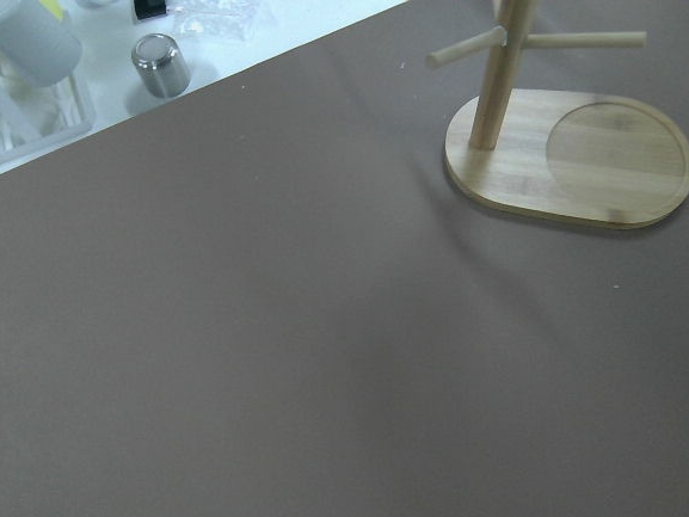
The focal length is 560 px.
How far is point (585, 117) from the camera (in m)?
0.514
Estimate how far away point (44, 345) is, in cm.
45.9
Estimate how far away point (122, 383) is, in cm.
44.2
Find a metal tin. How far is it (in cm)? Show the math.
Position in the image: (158, 59)
Endpoints: (139, 76), (182, 54)
Size in pixels = √((182 − 139)² + (76 − 54)²) = 48 px
True size ≈ 5.6 cm
Depth = focal length × true size ÷ size in pixels = 560 × 5.6 ÷ 48 = 65.3 cm
